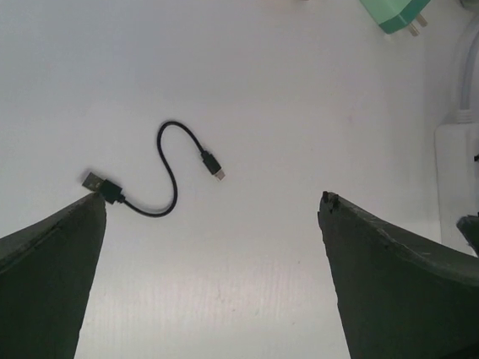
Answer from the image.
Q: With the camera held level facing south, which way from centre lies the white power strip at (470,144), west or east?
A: west
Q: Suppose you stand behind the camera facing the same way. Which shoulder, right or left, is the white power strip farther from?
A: left
